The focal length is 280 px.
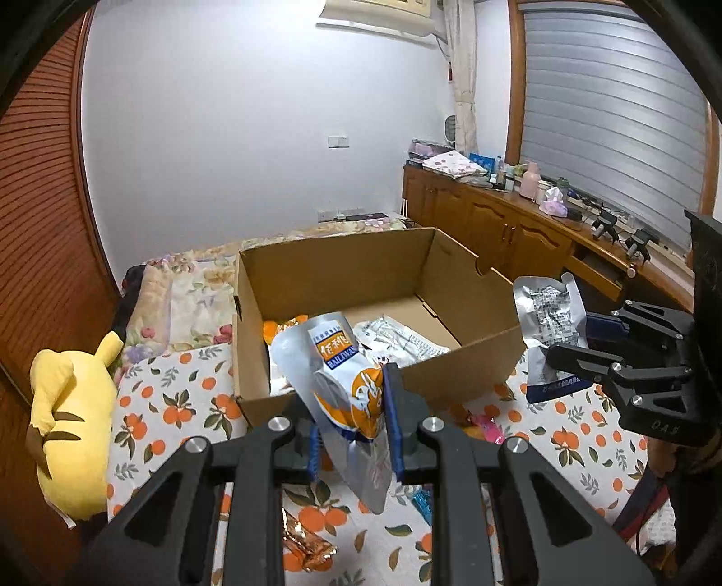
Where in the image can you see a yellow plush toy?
[72, 424]

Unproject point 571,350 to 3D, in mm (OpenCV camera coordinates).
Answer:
(125, 30, 125)

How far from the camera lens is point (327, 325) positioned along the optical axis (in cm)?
11.2

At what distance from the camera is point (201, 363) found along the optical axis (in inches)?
12.95

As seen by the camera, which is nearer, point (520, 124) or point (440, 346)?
point (440, 346)

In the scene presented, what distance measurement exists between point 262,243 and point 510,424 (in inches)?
49.12

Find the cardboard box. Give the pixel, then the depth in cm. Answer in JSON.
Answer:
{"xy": [469, 361], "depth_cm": 22.8}

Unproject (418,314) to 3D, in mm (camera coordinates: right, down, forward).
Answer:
(94, 24, 433)

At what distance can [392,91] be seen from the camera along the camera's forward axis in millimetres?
1703

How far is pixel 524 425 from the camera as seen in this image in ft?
0.87

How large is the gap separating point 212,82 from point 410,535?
215.7 centimetres

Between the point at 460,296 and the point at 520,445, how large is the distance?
1.090ft

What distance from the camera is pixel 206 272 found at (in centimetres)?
103.3

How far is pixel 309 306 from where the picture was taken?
41.6cm

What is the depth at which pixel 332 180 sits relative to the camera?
198.0cm

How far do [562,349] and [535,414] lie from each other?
212 millimetres

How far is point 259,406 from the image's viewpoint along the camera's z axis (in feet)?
0.55

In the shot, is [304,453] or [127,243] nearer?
[304,453]

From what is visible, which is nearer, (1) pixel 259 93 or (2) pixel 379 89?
(1) pixel 259 93
